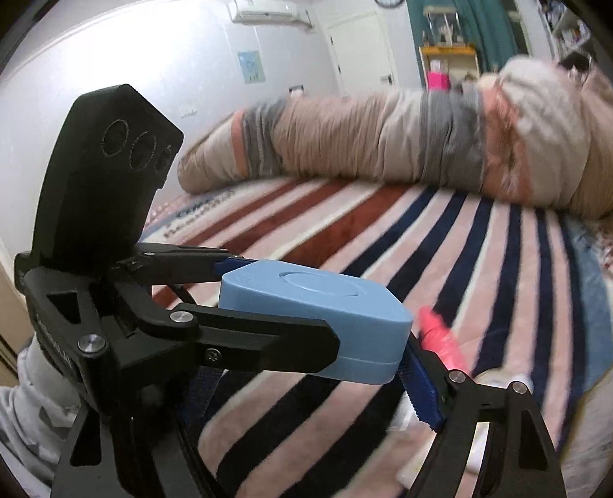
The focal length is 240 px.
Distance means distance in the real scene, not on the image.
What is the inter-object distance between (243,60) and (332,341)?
291.6 cm

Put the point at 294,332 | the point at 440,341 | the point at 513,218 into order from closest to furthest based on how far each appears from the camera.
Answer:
the point at 294,332 → the point at 440,341 → the point at 513,218

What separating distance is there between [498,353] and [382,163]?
0.48 metres

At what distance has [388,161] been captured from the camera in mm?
522

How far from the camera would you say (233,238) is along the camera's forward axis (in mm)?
493

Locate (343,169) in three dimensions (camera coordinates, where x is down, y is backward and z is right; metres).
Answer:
(-0.211, -0.611, 0.098)

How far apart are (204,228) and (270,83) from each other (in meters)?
2.52

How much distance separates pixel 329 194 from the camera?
1.922 feet

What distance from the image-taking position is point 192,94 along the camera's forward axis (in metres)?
1.78

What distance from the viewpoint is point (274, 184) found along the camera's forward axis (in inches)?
29.41

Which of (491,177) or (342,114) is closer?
(491,177)

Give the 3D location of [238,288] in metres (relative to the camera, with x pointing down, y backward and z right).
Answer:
(0.013, -0.076, -0.022)

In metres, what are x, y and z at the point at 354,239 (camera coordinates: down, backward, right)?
(-0.016, -0.403, 0.081)

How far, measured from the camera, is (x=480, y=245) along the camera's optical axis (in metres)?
0.32

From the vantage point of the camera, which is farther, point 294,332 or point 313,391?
point 313,391

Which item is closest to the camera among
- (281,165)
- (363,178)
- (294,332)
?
(294,332)

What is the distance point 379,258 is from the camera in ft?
1.14

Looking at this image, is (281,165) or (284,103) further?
(281,165)

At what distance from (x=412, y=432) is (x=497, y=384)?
86 mm

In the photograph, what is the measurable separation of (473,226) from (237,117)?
746 mm

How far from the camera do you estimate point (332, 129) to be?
1.815 feet

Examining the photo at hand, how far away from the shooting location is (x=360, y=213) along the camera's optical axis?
481 millimetres

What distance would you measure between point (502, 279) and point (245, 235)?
46.9 cm
